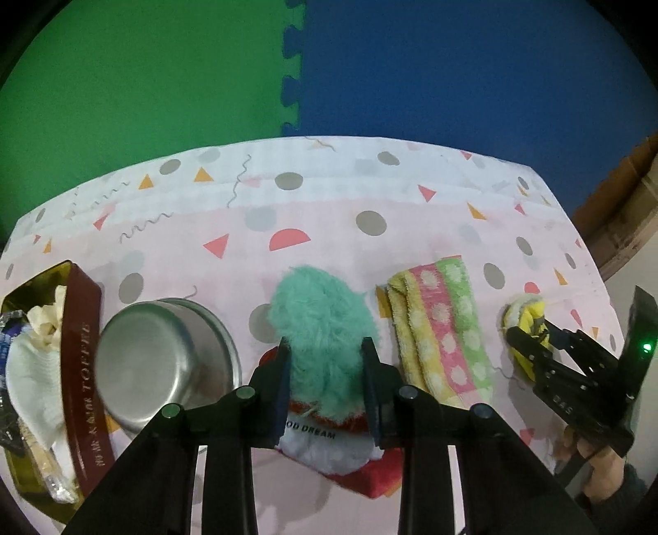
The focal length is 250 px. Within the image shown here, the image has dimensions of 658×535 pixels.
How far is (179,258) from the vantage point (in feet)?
0.673

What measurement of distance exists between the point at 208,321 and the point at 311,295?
0.327 ft

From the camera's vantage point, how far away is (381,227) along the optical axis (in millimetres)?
245

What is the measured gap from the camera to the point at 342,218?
245mm

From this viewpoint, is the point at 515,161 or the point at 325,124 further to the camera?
the point at 515,161

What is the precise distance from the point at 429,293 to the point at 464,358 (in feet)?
0.185

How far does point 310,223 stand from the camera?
0.238 m

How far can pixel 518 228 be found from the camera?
28.1 centimetres

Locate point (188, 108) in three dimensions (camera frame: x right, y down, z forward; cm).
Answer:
(-18.2, -22.4, 24.0)

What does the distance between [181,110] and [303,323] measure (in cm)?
32.7

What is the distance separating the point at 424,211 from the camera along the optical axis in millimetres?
263

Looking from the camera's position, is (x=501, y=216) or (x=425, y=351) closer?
(x=425, y=351)

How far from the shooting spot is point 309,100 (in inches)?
10.99

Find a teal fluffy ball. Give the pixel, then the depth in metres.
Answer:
(323,329), 0.114 metres

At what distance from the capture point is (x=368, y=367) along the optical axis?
97mm

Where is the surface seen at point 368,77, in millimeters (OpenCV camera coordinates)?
(55, -268, 255)

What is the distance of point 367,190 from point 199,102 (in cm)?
24.9

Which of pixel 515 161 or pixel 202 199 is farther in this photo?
pixel 515 161
